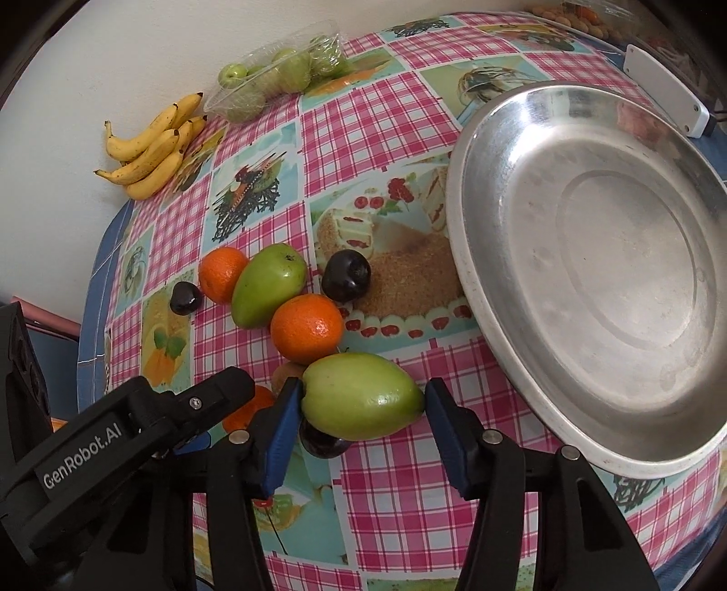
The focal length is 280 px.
Q: What's nearer the camera in this picture, the spot at pixel (479, 265) or the spot at pixel (306, 443)?
A: The spot at pixel (479, 265).
Q: is the spot at pixel (415, 190) more distant from the lens than the spot at pixel (183, 427)
(Y/N)
A: Y.
Q: Tell me how far into the scene the wide steel tray at (468, 282) sits, measured from the camera. In inches, please.
A: 4.1 in.
Q: Checking: how far is the spot at pixel (362, 411) from my camera right now? In inches, please.
A: 4.0 in.
Q: Find the distance between the spot at pixel (182, 112) and the camera. In inches, please.
A: 11.6 in.
Q: I'd like the distance from the camera to the spot at pixel (585, 295). In inches, please.
A: 4.3 in.
